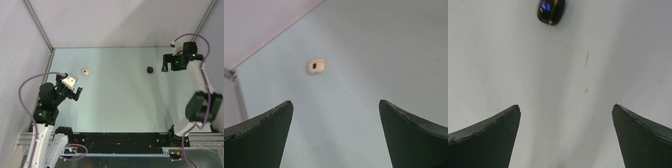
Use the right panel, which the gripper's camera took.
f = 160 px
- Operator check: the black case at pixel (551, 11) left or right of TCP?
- left
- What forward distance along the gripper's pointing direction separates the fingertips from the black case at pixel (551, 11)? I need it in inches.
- 7.7 inches
